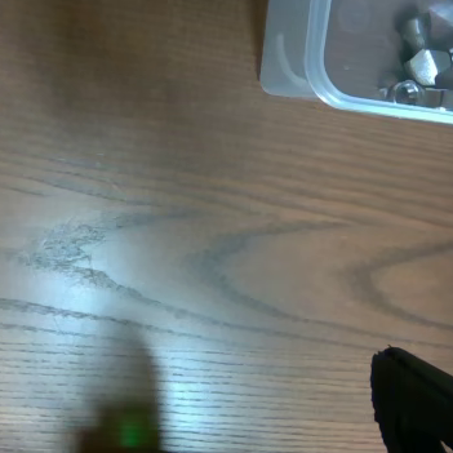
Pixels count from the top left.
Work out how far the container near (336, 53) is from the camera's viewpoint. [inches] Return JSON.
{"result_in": 10}
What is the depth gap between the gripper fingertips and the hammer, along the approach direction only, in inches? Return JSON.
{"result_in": 8}
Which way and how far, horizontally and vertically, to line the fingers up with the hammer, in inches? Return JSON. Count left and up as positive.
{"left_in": -6, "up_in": 2}
